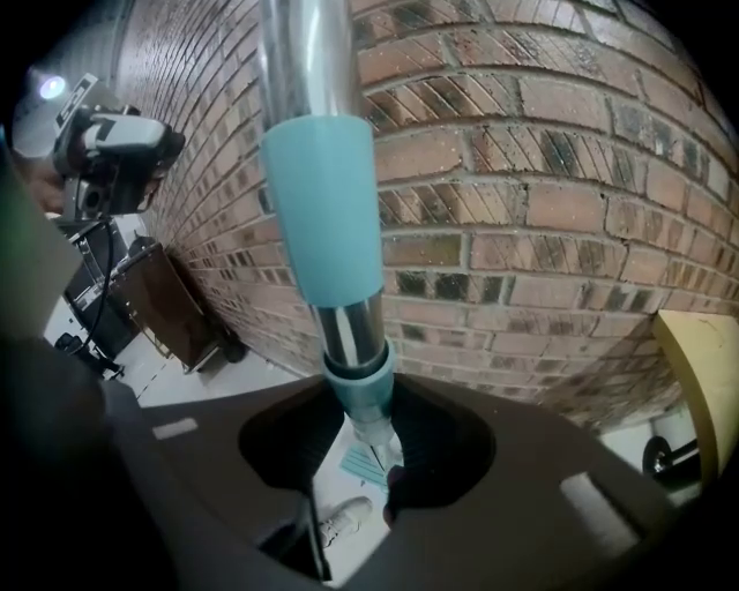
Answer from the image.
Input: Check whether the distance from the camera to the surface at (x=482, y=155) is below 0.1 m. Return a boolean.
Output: false
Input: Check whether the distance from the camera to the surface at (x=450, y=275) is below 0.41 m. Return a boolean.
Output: true
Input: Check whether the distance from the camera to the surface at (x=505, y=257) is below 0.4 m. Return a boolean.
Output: true
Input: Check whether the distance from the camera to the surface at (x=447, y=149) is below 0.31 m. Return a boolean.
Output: true
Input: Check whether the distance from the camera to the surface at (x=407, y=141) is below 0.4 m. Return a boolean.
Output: true
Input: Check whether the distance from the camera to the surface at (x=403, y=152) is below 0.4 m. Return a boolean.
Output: true
